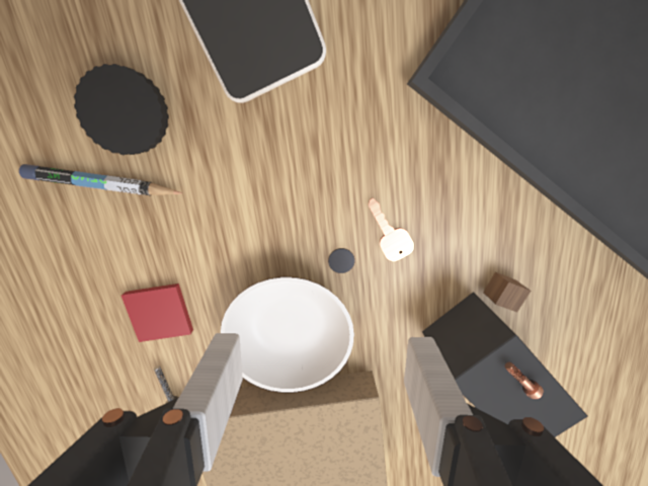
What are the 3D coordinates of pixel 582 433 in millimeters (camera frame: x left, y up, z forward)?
(-272, -201, 353)

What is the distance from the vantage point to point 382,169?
25.7cm

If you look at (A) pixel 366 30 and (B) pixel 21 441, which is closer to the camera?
(A) pixel 366 30

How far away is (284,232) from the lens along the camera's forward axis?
0.270 meters

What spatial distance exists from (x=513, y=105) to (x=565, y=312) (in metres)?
0.192

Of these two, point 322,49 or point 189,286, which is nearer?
point 322,49

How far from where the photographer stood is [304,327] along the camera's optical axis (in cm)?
29.4

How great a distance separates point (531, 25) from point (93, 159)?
0.321 m

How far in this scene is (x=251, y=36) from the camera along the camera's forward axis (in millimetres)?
218

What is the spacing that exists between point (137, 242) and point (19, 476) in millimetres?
296

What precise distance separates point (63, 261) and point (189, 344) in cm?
12.1

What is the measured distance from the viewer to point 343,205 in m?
0.264

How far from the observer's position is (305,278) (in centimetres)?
28.3

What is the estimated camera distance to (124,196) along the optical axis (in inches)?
10.06

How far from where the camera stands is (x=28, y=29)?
0.718 ft

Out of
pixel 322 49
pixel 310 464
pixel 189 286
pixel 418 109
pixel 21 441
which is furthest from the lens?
pixel 21 441

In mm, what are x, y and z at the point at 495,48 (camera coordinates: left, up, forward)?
(-118, 134, 230)
